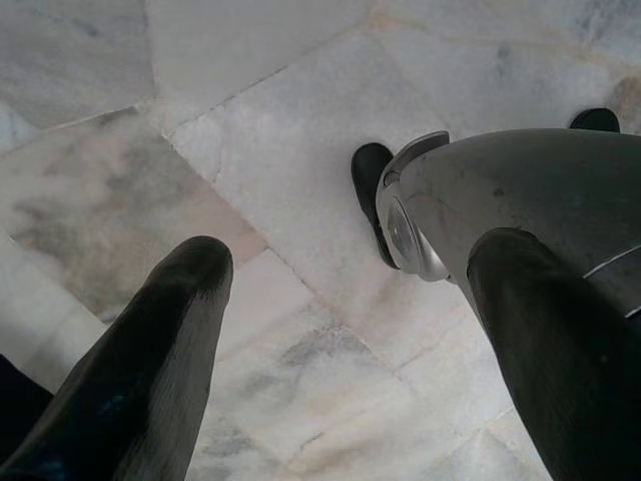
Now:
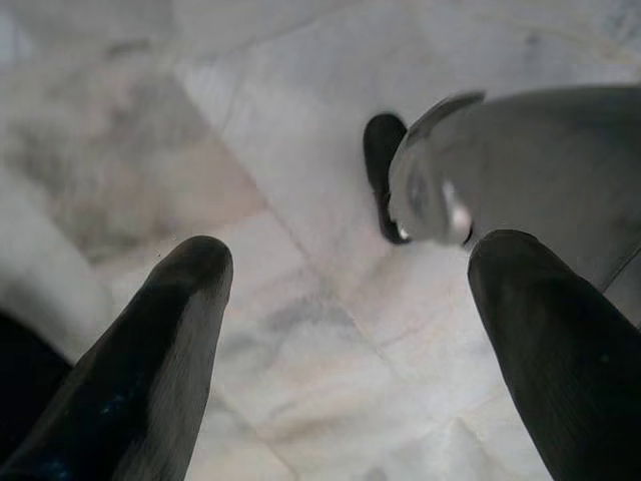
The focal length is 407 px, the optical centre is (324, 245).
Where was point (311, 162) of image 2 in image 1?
[304, 200]
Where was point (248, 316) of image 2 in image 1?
[264, 355]
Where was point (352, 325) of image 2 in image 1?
[366, 351]
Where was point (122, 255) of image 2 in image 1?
hidden
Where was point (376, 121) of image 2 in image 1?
[361, 152]
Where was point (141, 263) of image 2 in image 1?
hidden
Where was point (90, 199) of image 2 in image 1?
[98, 263]
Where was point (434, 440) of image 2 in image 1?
[464, 454]
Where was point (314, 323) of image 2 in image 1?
[329, 353]
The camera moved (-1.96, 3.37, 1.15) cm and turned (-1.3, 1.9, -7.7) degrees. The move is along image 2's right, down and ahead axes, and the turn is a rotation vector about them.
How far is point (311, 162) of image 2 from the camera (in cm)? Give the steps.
Same point in image 1: (304, 200)
Lens distortion: small
With the camera's turn undone = (304, 200) rotated by (1.3, -1.9, 7.7) degrees = (297, 187)
Shift in y = 187 - 162 = 25 px
Pixels from centre = 187 - 245 = -58 px
Depth = (focal length × move down - pixels from centre × move ahead) / shift = (407 × 3.37 - (-58) × 1.15) / 25 = (1371.59 - (-66.7)) / 25 = 1438.29 / 25 = 57.5 cm
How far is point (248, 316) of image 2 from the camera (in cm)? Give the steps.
Same point in image 1: (264, 355)
Lens distortion: small
With the camera's turn undone = (264, 355) rotated by (1.3, -1.9, 7.7) degrees = (237, 336)
Shift in y = 336 - 316 = 20 px
Pixels from centre = 336 - 245 = 91 px
Depth = (focal length × move down - pixels from centre × move ahead) / shift = (407 × 3.37 - 91 × 1.15) / 20 = (1371.59 - 104.65) / 20 = 1266.94 / 20 = 63.3 cm
